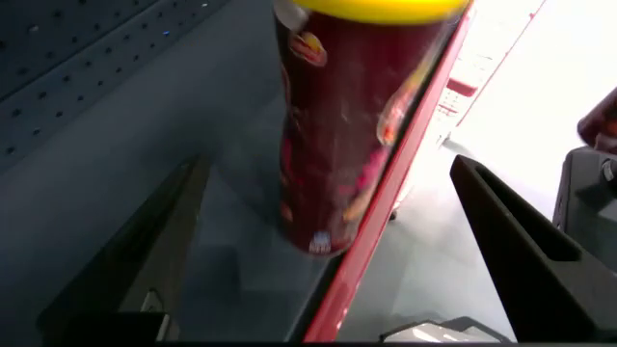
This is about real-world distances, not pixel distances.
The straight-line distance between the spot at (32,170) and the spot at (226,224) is 18.5 centimetres.
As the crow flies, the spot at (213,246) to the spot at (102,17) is 24.5 centimetres.
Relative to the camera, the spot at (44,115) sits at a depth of 28.9 centimetres.
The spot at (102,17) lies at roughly 30.0 centimetres from the camera.
